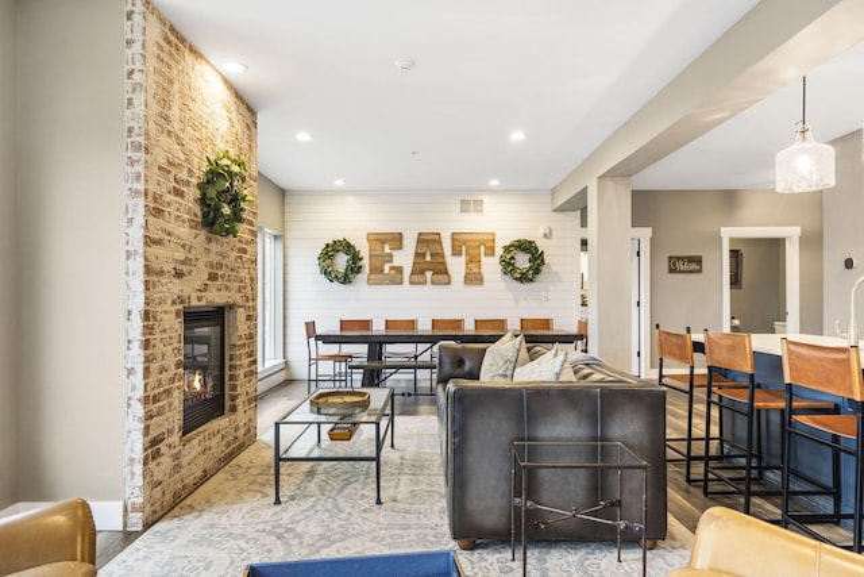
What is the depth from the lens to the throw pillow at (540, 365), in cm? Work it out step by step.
Opposite edges: (513, 381), (566, 353)
Real size across the line of sight: about 32.6 cm
Size in the image = sqrt((566 - 513)^2 + (381 - 353)^2) = 60 px
Focal length: about 480 px
Depth = focal length * real size / size in the image = 480 * 32.6 / 60 = 260.8 cm
